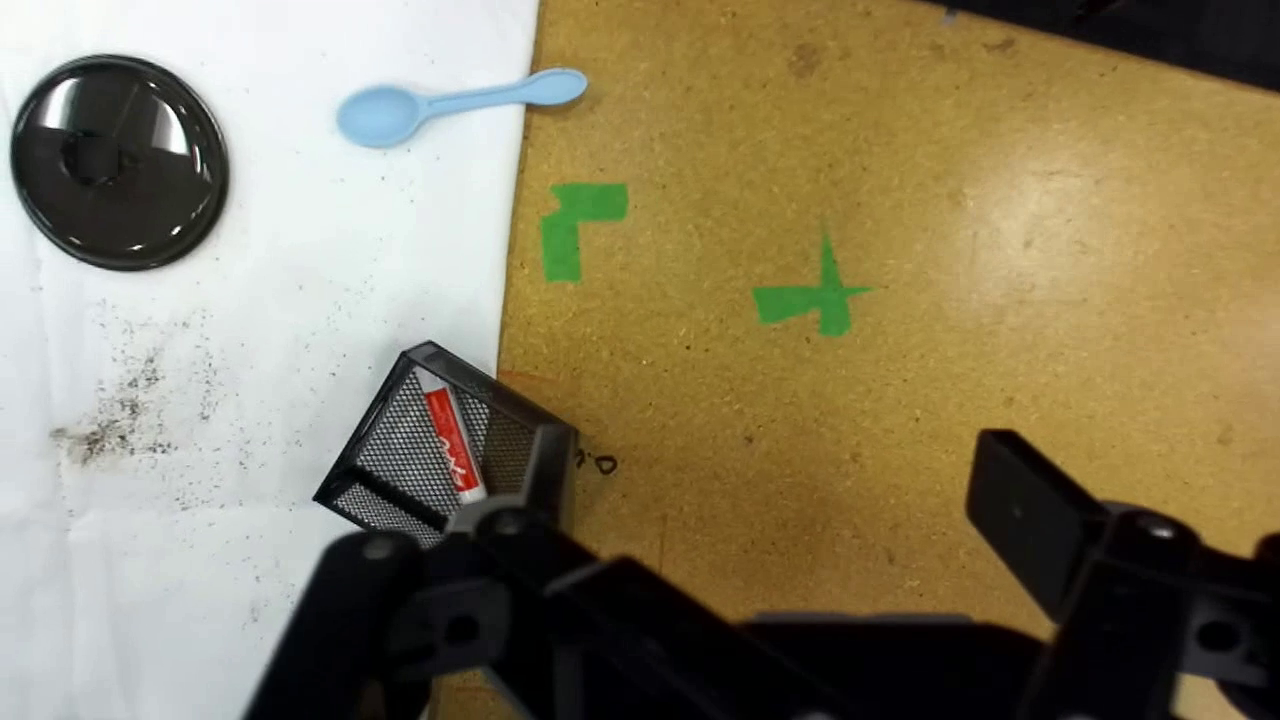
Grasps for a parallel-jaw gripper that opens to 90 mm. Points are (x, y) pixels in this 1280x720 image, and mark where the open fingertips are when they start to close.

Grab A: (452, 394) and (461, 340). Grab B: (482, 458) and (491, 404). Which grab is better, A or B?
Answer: A

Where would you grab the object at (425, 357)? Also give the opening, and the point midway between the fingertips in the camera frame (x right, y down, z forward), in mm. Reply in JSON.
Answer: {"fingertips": [[448, 331], [449, 403]], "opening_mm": 43, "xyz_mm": [-113, 3, 433]}

